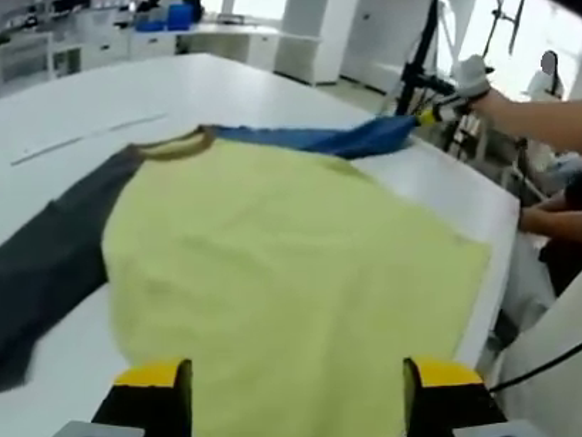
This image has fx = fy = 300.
In the comparison between the surface at [316, 244] and the surface at [234, 51], the closer to the camera is the surface at [316, 244].
The photo places the surface at [121, 140] at a depth of 395 millimetres.
Along the camera's viewing axis, the surface at [424, 332] is 223 millimetres out.
From the lens, the surface at [67, 114] is about 453 millimetres away.
The distance from the camera to the surface at [430, 201] is 402 millimetres.
